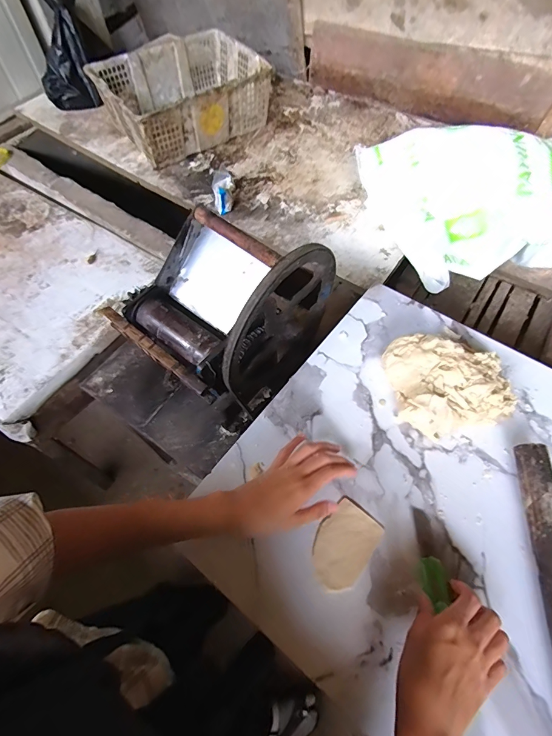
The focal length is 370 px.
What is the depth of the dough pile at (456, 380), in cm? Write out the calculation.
Edges: (390, 386), (511, 387)
Physical span ≈ 16.1 cm
Apparent span = √((511 − 390)² + (387 − 386)²) = 121 px
Distance from the camera = focal length × physical span / apparent span = 370 × 16.1 / 121 = 49.2 cm
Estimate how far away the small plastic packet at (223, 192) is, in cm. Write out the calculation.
Edges: (218, 169), (224, 215)
Physical span ≈ 12.8 cm
Apparent span = √((224 − 218)² + (215 − 169)²) = 46 px
Distance from the camera = focal length × physical span / apparent span = 370 × 12.8 / 46 = 103.0 cm
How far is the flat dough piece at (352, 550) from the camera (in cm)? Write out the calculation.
Edges: (367, 512), (318, 582)
Physical span ≈ 9.6 cm
Apparent span = √((367 − 318)² + (582 − 512)²) = 85 px
Distance from the camera = focal length × physical span / apparent span = 370 × 9.6 / 85 = 41.8 cm
